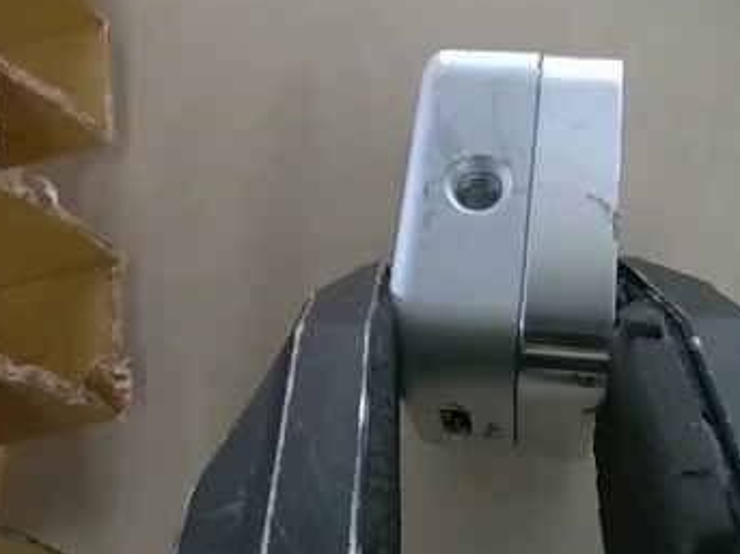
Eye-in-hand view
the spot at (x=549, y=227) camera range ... 0.086 meters
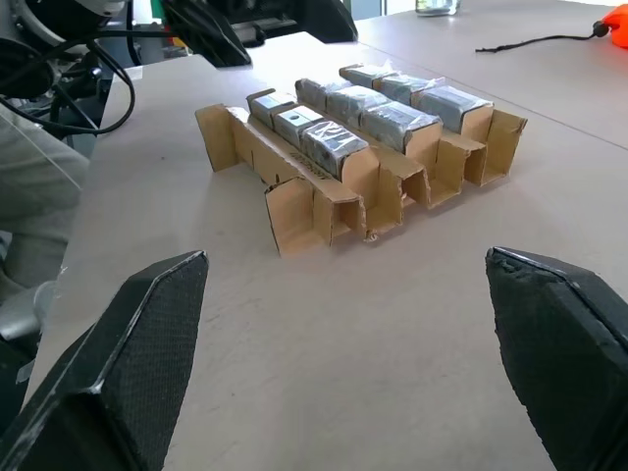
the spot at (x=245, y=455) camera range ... 0.140 meters
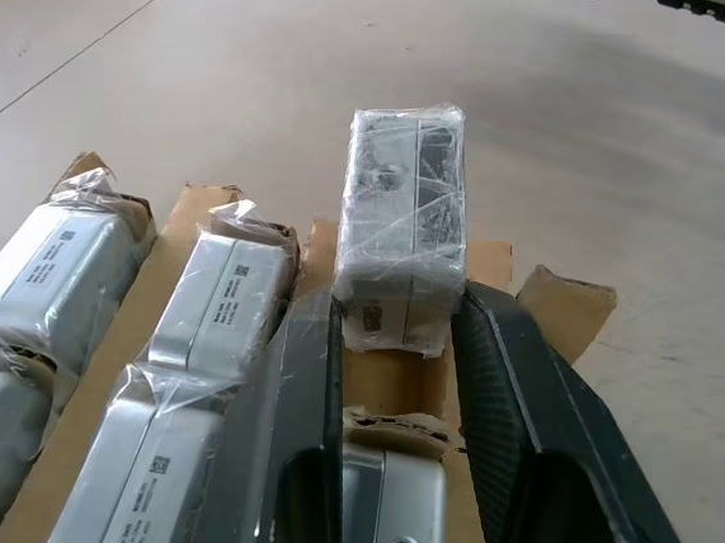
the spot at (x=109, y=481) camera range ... 0.095 meters
